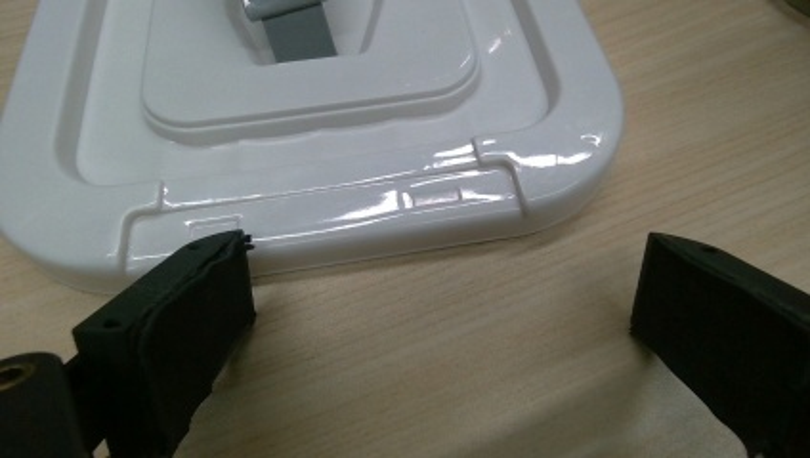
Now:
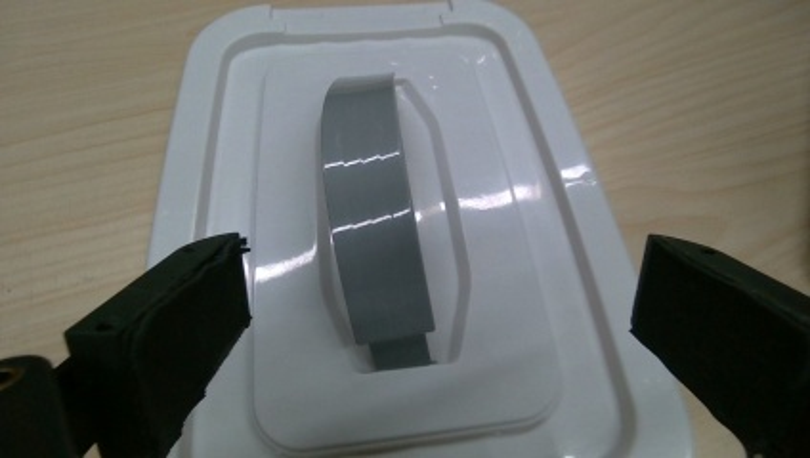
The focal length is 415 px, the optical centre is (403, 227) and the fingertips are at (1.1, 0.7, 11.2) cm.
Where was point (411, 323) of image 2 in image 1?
out of view
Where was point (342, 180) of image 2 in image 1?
out of view
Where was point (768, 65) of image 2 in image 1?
out of view
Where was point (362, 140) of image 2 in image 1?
out of view
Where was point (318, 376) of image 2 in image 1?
[213, 69]
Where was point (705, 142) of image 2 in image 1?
out of view
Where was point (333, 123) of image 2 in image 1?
out of view
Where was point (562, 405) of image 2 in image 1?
[480, 93]
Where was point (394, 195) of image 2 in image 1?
out of view
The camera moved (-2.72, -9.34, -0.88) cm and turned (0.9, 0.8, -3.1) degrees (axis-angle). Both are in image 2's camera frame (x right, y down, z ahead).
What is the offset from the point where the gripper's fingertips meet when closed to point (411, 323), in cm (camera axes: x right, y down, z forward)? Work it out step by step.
Match in image 1: out of view, so can't triangulate
Depth ≈ 12.1 cm
Right of the camera = (x − centre x) × depth / focal length = (411 − 403) × 12.1 / 415 = 0.2 cm
Down from the camera = (y − centre y) × depth / focal length = (323 − 227) × 12.1 / 415 = 2.8 cm
From the fingertips = (right, down, depth) − fingertips = (0.2, 2.8, 12.1) − (1.1, 0.7, 11.2) = (-0.9, 2.1, 0.9) cm
Between the fingers? no
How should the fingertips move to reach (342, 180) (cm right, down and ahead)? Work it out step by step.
Match in image 1: out of view, so can't triangulate
Depth ≈ 11.9 cm
Right of the camera = (x − centre x) × depth / focal length = (342 − 403) × 11.9 / 415 = -1.7 cm
Down from the camera = (y − centre y) × depth / focal length = (180 − 227) × 11.9 / 415 = -1.3 cm
From the fingertips = (right, down, depth) − fingertips = (-1.7, -1.3, 11.9) − (1.1, 0.7, 11.2) = (-2.8, -2.0, 0.7) cm
Between the fingers? maybe
